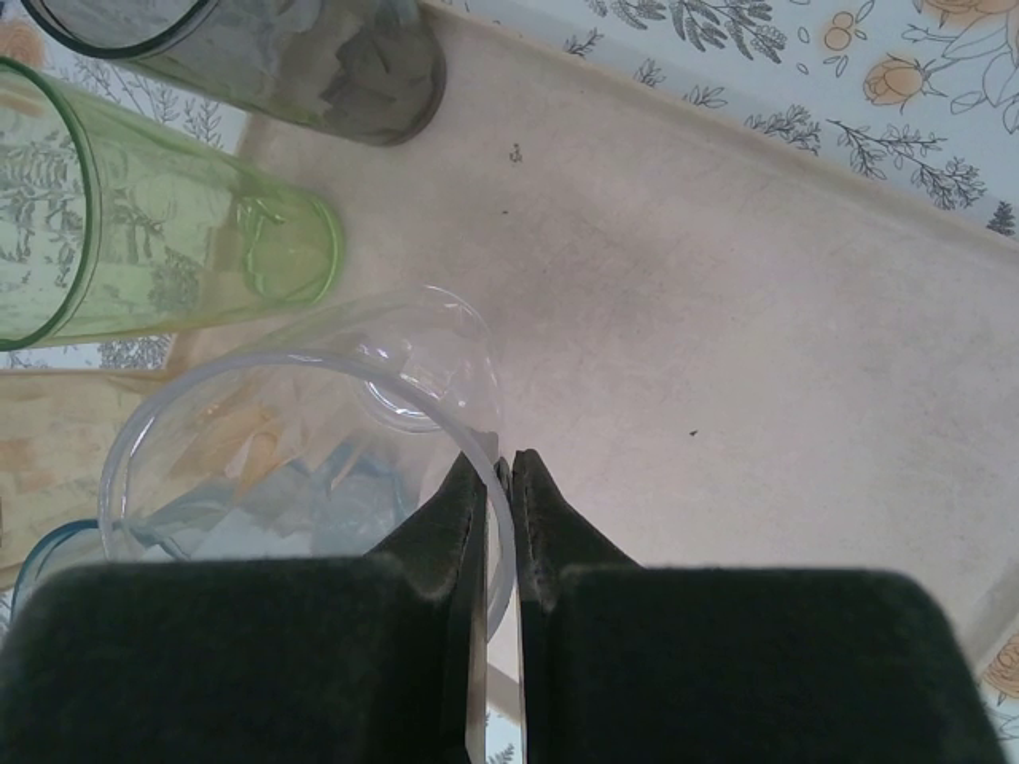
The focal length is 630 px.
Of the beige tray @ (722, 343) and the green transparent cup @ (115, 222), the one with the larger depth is the beige tray.
